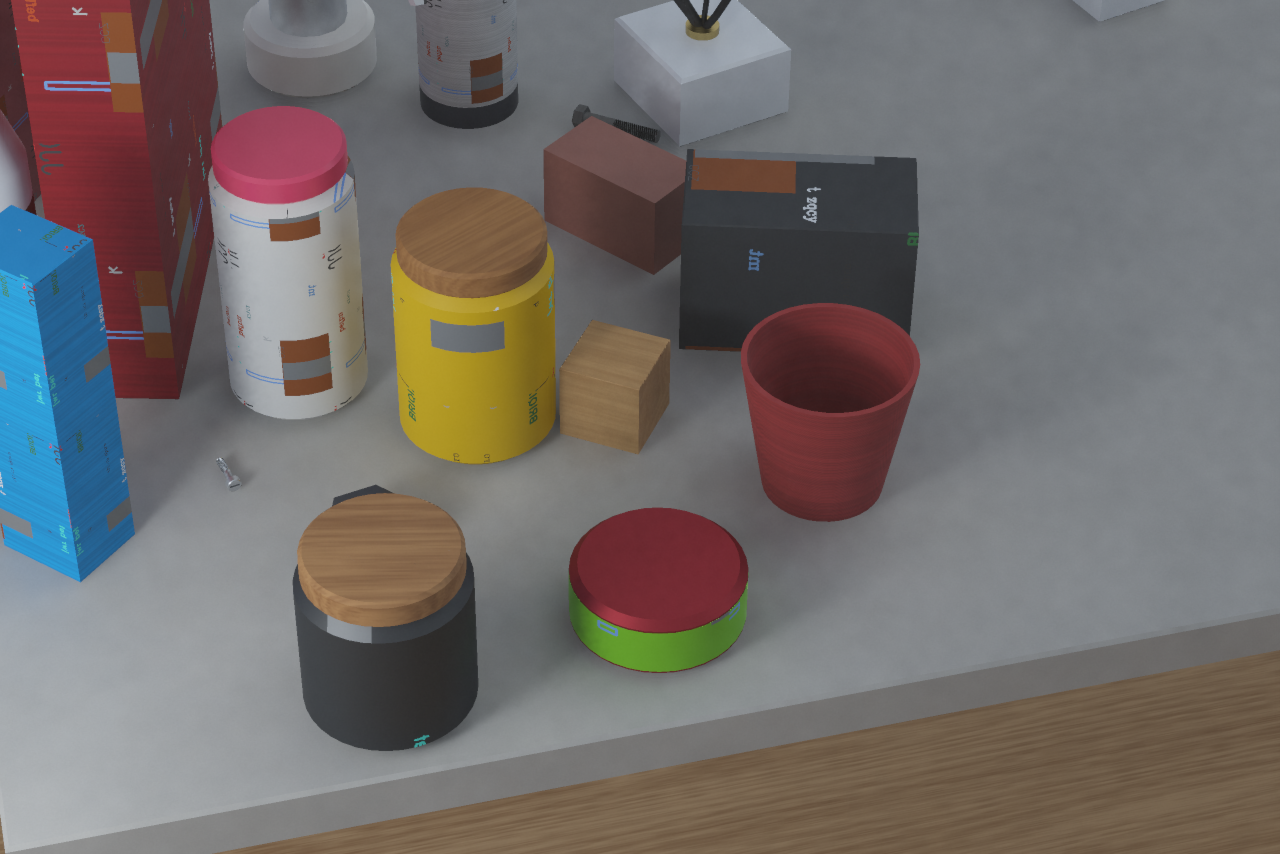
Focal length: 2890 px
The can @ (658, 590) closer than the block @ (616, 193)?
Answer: Yes.
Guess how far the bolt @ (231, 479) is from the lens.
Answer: 1.44 m.
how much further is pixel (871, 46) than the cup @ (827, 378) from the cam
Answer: 0.30 m.
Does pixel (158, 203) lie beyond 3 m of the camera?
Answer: No.
